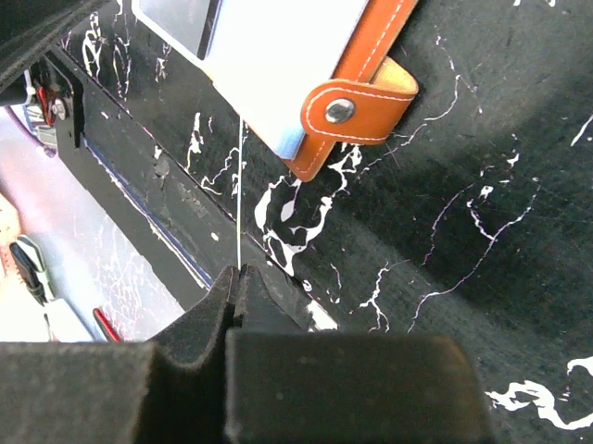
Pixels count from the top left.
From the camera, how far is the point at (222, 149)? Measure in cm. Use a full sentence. The camera is separated from the point at (222, 149) by 22.8 cm.
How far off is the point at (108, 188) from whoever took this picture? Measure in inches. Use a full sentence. The estimated depth of the point at (108, 188) from the camera is 13.9 in.
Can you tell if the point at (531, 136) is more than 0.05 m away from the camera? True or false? True.
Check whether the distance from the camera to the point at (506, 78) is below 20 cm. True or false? True.
